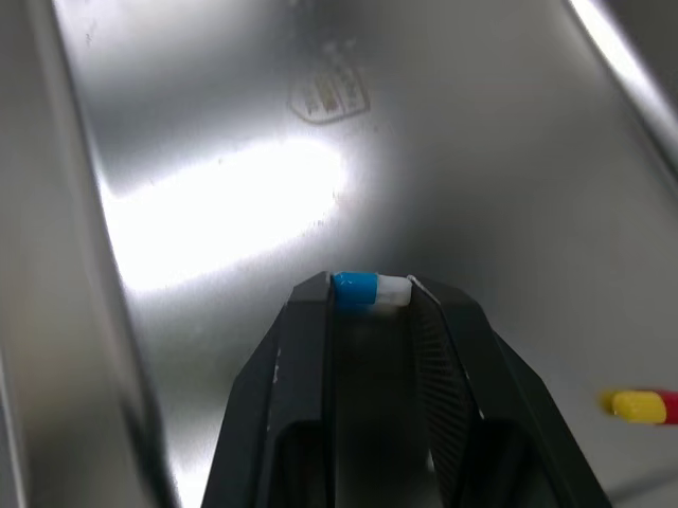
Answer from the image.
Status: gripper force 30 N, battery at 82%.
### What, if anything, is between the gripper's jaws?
A blue and white capsule

### If I'm looking through this camera, how far away is the capsule at x=370, y=289, in centimetres?
About 9.3 centimetres.

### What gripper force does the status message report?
The reported gripper force is 30 N.

### Need depth of the spot at pixel x=353, y=62 from the camera. Use centimetres.
12.8 centimetres.

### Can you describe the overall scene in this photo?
A black two-jawed gripper holds a small blue and white capsule above a shiny metal surface. Another capsule, yellow and red, lies near the right edge. Bright light reflects off the metal, and a faint label or marking is visible toward the top.

### Give the depth of the spot at pixel x=414, y=280 relative to the camera. Use centimetres.
I'd estimate 9.3 centimetres.

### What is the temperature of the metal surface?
Can't tell from the photo

